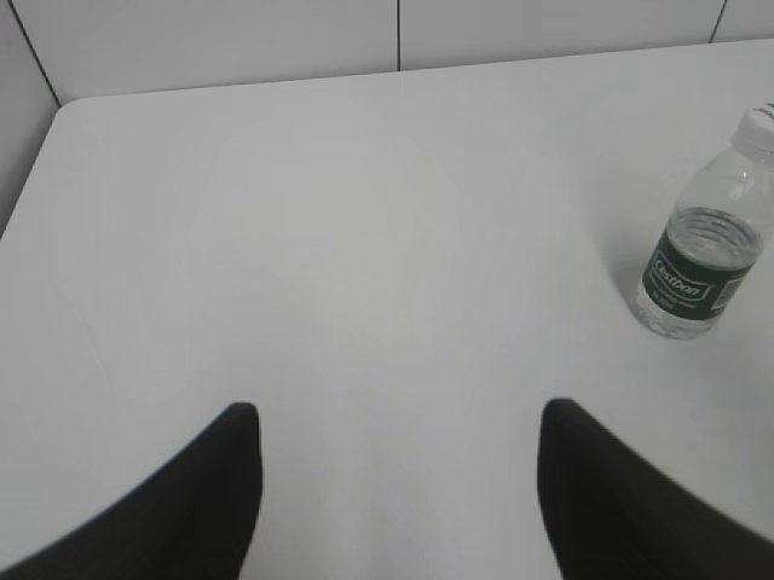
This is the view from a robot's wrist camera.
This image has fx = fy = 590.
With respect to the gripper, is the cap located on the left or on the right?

It's right for the cap.

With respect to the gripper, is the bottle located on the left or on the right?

It's right for the bottle.

